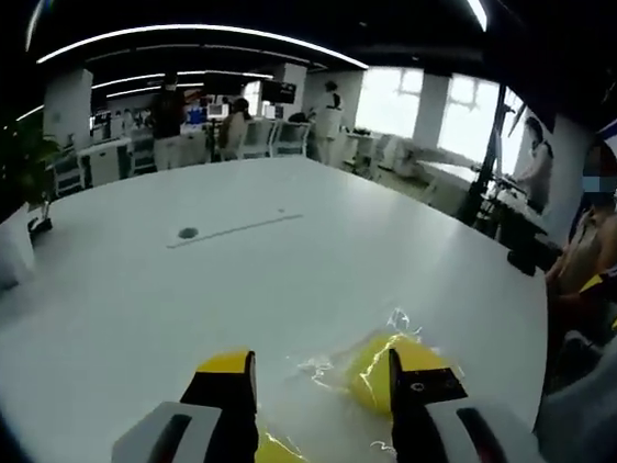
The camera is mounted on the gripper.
viewer distance to the spot at [365, 63]: 445 cm
3D distance between the spot at [315, 253] and the spot at [243, 133]: 224 cm
viewer distance to the spot at [314, 441]: 13 cm
the spot at [141, 127] z-depth: 211 cm
